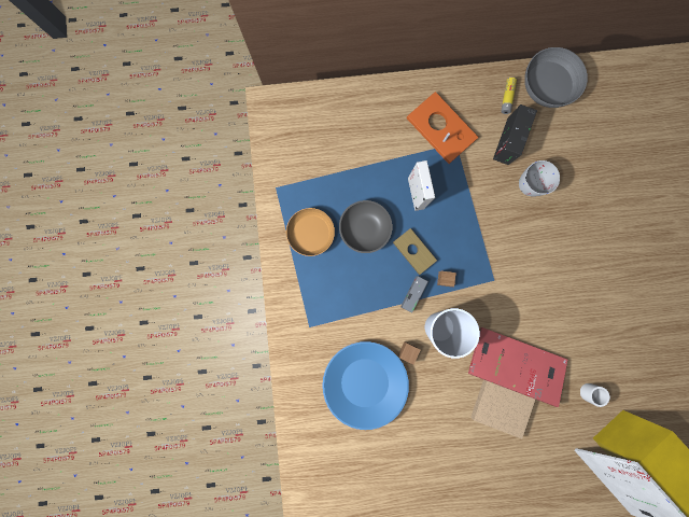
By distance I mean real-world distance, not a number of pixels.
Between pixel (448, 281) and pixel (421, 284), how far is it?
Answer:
0.049 metres
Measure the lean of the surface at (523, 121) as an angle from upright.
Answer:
90 degrees
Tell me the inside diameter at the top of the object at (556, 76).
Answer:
0.110 metres
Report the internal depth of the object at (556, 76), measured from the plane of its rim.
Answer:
0.027 metres
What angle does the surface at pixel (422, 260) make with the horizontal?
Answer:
1 degree
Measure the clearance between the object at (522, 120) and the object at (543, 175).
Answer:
0.025 metres
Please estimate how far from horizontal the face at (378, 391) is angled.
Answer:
0 degrees
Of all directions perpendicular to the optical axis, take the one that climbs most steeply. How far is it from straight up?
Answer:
86 degrees
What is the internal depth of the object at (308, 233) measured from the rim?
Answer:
0.020 metres
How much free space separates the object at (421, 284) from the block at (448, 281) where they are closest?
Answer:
0.022 metres
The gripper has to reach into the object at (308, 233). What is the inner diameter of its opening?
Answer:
0.086 metres
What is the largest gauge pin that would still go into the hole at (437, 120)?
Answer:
0.036 metres
